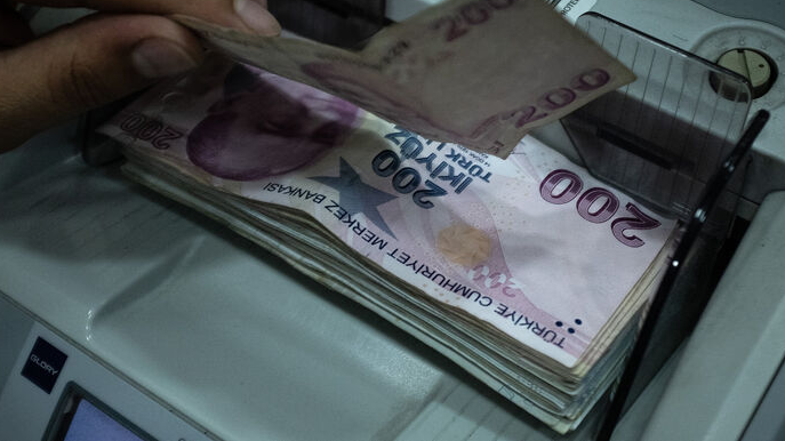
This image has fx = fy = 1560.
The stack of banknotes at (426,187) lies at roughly 46.2 centimetres from the camera.
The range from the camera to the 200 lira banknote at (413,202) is 45.8 centimetres.
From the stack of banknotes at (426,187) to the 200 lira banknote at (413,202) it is 0.7 centimetres.
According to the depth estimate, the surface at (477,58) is 39.3 centimetres from the camera.
